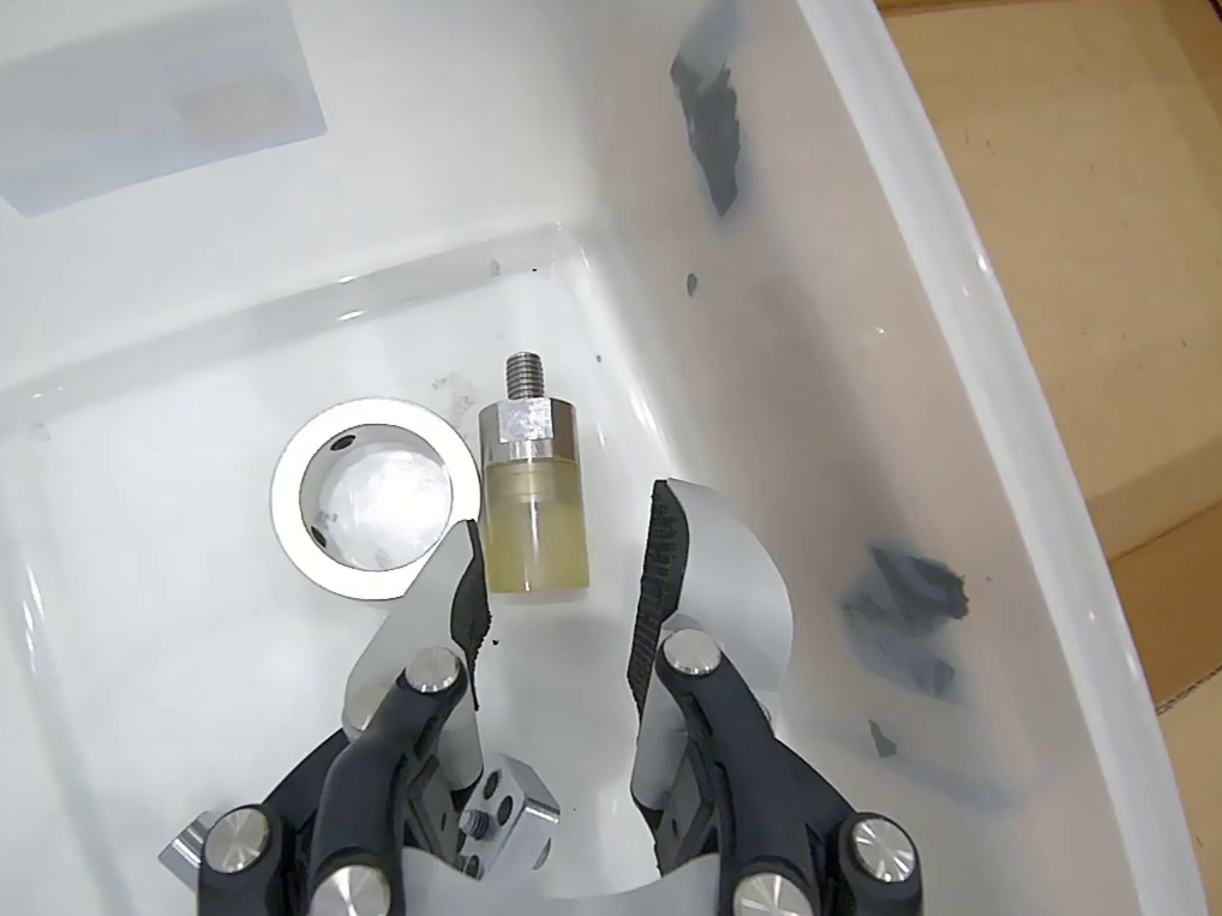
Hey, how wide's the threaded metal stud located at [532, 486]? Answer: approximately 0.023 meters
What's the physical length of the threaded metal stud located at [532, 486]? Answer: approximately 0.058 meters
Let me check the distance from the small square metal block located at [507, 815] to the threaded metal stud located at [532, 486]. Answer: approximately 0.073 meters
